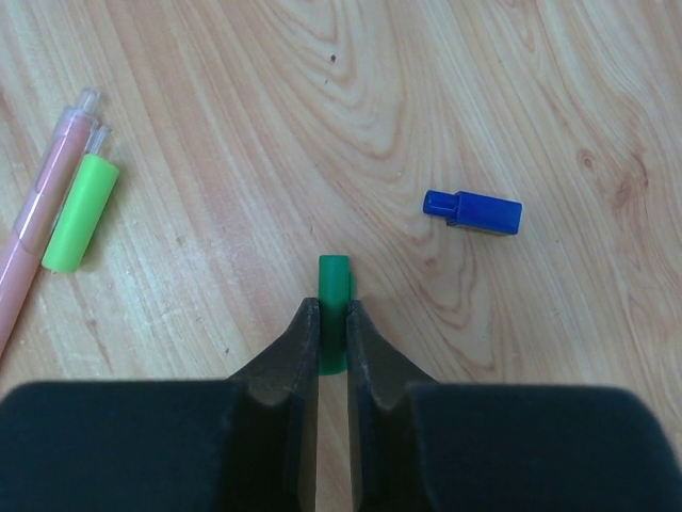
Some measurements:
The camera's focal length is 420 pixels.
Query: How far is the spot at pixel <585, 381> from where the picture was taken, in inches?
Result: 6
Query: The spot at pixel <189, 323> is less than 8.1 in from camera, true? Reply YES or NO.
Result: YES
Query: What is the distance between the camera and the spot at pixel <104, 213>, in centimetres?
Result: 15
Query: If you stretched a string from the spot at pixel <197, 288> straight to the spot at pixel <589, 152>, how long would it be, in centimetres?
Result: 16
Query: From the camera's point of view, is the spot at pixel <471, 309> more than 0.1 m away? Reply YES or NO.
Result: YES
